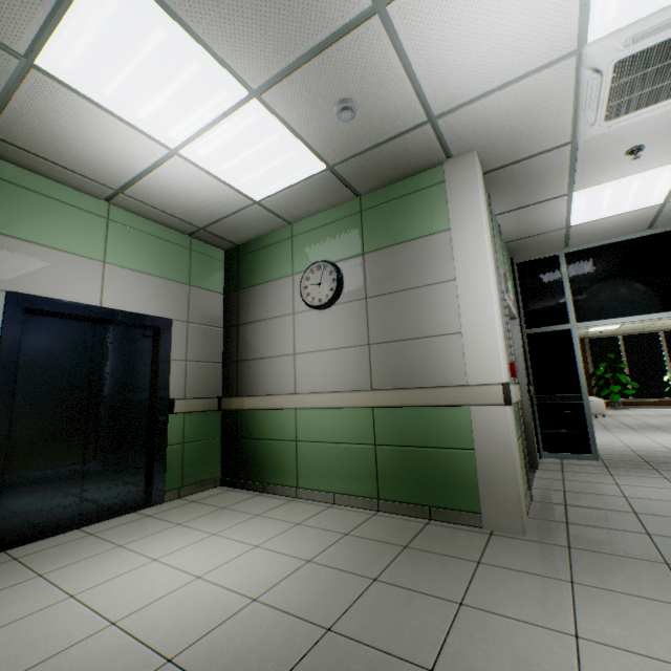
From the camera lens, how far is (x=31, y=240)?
10.1 feet

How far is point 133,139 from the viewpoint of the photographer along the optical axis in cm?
282

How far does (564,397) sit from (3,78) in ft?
23.1

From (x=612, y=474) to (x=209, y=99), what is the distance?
19.1 feet

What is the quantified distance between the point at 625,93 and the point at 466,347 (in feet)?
7.26

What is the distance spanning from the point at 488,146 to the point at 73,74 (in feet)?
10.7

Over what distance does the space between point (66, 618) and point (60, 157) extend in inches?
136

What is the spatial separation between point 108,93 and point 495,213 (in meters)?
4.10

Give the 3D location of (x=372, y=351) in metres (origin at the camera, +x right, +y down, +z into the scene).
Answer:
(0.38, 0.17, 3.46)

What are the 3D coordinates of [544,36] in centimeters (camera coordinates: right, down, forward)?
(133, -190, 213)

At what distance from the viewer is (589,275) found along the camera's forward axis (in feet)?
17.3

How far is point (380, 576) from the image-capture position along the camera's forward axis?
6.78 feet

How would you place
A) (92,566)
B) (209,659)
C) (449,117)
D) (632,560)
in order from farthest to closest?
(449,117) > (92,566) > (632,560) > (209,659)

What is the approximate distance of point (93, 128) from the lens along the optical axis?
2688 mm

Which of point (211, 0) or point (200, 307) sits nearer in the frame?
point (211, 0)

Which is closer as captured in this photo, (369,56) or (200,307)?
(369,56)

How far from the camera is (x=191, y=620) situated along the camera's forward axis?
1728 mm

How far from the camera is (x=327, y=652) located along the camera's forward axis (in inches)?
57.9

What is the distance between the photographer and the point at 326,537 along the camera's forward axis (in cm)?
266

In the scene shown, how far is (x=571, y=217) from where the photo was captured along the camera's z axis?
4445 millimetres

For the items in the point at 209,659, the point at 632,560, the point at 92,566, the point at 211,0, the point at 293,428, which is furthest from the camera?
the point at 293,428

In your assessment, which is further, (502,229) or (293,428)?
(502,229)

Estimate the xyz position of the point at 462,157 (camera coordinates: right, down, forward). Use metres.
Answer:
(1.20, -1.68, 3.17)
